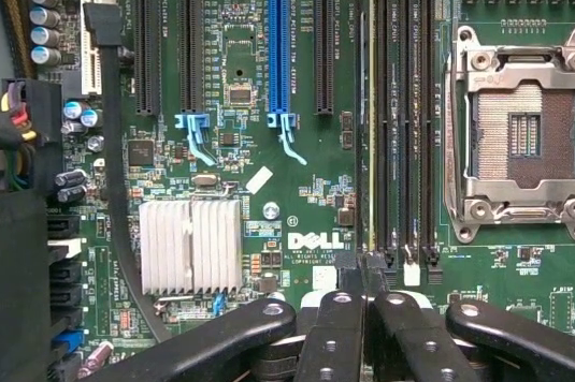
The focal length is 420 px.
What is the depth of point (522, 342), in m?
0.089
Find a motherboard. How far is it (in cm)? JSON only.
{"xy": [284, 102], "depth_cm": 19.6}
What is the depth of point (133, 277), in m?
0.199
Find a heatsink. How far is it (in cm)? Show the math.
Location: (190, 249)
Edge pixels: (141, 247), (240, 245)
Apparent size = √((240 - 141)² + (247 - 245)²) = 99 px
Real size ≈ 4.5 cm
Distance = focal length × real size / apparent size = 420 × 4.5 / 99 = 19.1 cm
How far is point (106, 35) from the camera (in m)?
0.181
